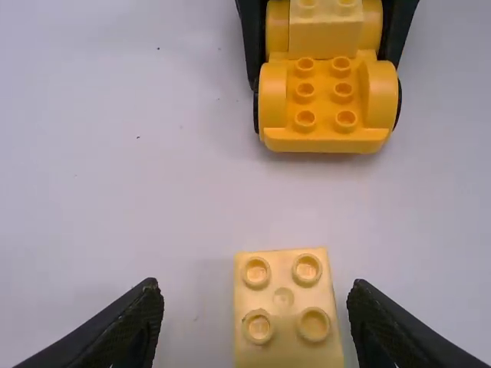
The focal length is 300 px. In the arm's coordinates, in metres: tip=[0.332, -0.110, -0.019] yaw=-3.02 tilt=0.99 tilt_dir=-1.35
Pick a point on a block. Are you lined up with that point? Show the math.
Block: pixel (285, 346)
Going straight down, the gripper lands at: (253, 295)
Gap right in the image ~ 0.009 m
Gap up in the image ~ -0.015 m
Image right, in the arm's axes = (cos(yaw), sin(yaw)) = (cos(-3.02), sin(-3.02)) = (-0.993, -0.121)
Image up, in the arm's axes = (-sin(yaw), cos(yaw)) = (0.121, -0.993)
Move = gap right * image right + gap up * image up = 0.009 * (-0.993, -0.121) + (-0.015) * (0.121, -0.993) = (-0.011, 0.014) m
Target = tip + move = (0.332, -0.110) + (-0.011, 0.014) = (0.321, -0.096) m
Distance to move = sqrt((-0.011)**2 + 0.014**2) = 0.018 m
Lined up (within 0.02 m)? 0.018 < 0.02, so yes
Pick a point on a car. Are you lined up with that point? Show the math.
Car: pixel (324, 100)
Going straight down, the gripper lands at: (253, 295)
Gap right in the image ~ 0.031 m
Gap up in the image ~ 0.079 m
Image right, in the arm's axes = (cos(yaw), sin(yaw)) = (cos(-3.02), sin(-3.02)) = (-0.993, -0.121)
Image up, in the arm's axes = (-sin(yaw), cos(yaw)) = (0.121, -0.993)
Move = gap right * image right + gap up * image up = 0.031 * (-0.993, -0.121) + 0.079 * (0.121, -0.993) = (-0.021, -0.082) m
Target = tip + move = (0.332, -0.110) + (-0.021, -0.082) = (0.311, -0.192) m
Distance to move = sqrt((-0.021)**2 + (-0.082)**2) = 0.085 m
Lined up (within 0.02 m)? 0.085 >= 0.02, so no
